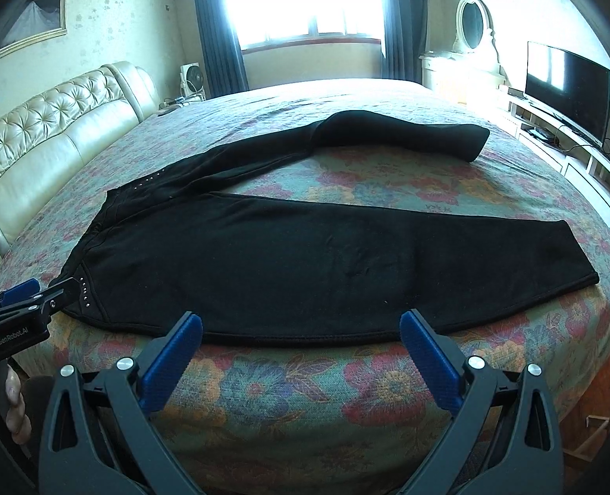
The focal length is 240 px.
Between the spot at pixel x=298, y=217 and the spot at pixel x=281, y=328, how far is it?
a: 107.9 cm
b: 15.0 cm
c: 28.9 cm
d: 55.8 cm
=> b: 15.0 cm
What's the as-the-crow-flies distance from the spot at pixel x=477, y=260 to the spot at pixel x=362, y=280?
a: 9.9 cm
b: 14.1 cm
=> b: 14.1 cm
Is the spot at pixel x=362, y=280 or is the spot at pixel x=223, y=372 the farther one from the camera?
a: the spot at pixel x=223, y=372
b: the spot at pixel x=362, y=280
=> b: the spot at pixel x=362, y=280
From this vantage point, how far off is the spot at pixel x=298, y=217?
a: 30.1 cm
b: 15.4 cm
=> a: 30.1 cm
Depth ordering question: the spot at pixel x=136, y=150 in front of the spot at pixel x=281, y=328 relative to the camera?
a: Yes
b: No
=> b: No
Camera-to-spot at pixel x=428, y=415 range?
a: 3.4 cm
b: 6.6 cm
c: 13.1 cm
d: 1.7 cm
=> c: 13.1 cm
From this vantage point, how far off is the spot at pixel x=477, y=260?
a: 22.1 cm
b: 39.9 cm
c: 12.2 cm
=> a: 22.1 cm
